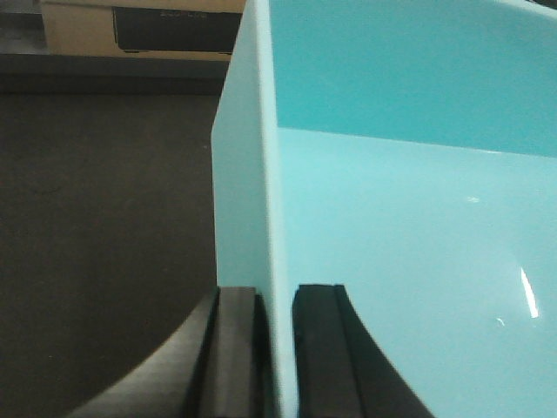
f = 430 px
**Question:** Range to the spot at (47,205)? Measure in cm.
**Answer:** About 61.4 centimeters.

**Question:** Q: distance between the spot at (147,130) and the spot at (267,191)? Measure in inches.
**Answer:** About 26.9 inches.

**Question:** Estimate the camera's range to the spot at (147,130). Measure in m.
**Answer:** About 0.751 meters.

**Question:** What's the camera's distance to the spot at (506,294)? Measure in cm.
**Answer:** About 24.7 centimeters.

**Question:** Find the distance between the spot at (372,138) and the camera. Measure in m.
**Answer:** About 0.243 meters.

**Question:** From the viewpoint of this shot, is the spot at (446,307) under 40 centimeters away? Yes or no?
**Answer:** Yes.

